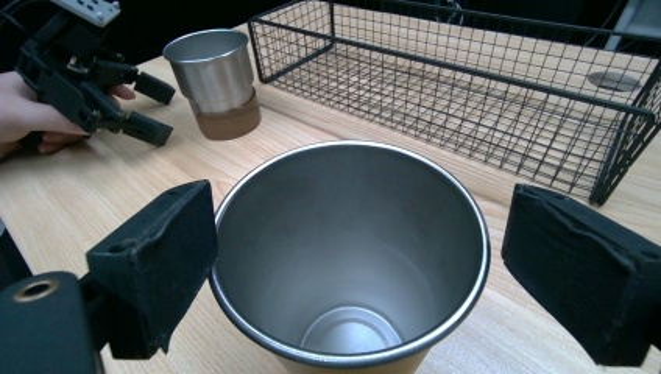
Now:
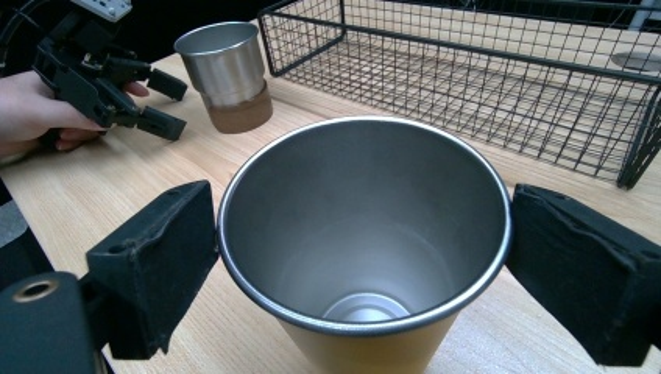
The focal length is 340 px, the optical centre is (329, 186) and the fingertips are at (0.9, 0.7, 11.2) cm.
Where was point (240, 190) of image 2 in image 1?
[233, 207]
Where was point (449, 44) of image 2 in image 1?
[435, 62]
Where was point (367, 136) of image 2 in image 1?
[359, 160]
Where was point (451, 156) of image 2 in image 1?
[437, 185]
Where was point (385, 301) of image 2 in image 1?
[371, 315]
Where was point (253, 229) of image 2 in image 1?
[242, 244]
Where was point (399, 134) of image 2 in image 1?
[390, 161]
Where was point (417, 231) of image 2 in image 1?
[404, 253]
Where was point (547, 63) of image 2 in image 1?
[527, 85]
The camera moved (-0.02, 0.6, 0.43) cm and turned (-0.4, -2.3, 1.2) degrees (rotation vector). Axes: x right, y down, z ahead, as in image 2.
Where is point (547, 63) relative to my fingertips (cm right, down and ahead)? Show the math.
Same point in image 1: (527, 85)
Lens distortion: small
Without the rotation = (527, 85) rotated by (0.4, 2.3, -1.2) degrees = (544, 75)
Disparity in y = 75 - 63 = 12 px
Pixels from centre = 75 - 186 = -111 px
Depth = (focal length * move down - pixels from centre * move ahead) / disparity = (340 * 0.6 - (-111) * 0.43) / 12 = (204 - (-47.73)) / 12 = 251.73 / 12 = 21.0 cm
Right of the camera ≈ 13.6 cm
Down from the camera ≈ -7.7 cm
Offset = (right, down, depth) - fingertips = (13.6, -7.7, 21.0) - (0.9, 0.7, 11.2) = (12.7, -8.4, 9.8) cm
Is that point where the fingertips would close? no
